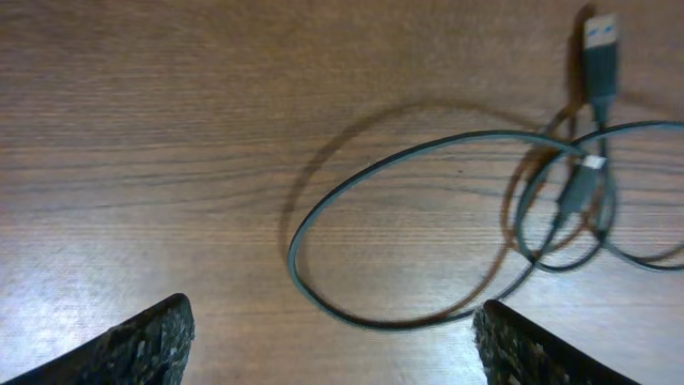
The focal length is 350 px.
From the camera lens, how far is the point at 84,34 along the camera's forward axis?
15.1cm

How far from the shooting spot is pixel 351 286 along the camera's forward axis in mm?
199

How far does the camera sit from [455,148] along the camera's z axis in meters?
0.181

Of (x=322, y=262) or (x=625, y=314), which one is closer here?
(x=322, y=262)

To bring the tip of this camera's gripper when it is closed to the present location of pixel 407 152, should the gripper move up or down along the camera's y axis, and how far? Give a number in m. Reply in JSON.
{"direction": "up", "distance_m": 0.054}

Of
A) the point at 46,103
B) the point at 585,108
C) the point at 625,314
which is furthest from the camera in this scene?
the point at 625,314

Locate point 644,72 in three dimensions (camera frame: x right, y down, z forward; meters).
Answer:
(0.157, -0.063, 0.179)

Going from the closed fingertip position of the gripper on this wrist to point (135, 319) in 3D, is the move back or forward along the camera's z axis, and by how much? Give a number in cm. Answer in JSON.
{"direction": "back", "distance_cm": 2.0}

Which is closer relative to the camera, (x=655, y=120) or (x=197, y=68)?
(x=197, y=68)

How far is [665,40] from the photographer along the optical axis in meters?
0.175

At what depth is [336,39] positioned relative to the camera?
16.1 centimetres

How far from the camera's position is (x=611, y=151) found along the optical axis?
190 millimetres

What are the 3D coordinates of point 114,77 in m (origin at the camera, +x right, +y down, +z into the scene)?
(-0.104, -0.053, 0.157)

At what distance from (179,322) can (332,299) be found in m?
0.123

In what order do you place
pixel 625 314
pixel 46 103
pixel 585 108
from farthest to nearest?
pixel 625 314 → pixel 585 108 → pixel 46 103

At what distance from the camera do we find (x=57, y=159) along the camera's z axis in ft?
0.541

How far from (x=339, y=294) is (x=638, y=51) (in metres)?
0.203

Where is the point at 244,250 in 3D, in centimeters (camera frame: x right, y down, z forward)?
(-5.3, 3.1, 18.7)

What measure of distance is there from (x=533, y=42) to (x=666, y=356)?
237mm

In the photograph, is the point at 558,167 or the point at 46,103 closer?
the point at 46,103

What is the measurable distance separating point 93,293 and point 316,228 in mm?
126

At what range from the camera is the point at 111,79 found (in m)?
0.157

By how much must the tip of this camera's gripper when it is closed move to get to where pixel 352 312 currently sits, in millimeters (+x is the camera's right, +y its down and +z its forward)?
(6, 37, 109)

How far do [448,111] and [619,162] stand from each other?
10.5 centimetres

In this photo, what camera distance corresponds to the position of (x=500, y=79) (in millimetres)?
173

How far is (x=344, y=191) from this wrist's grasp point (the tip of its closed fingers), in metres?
0.094

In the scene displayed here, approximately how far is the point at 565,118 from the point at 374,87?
0.342 ft
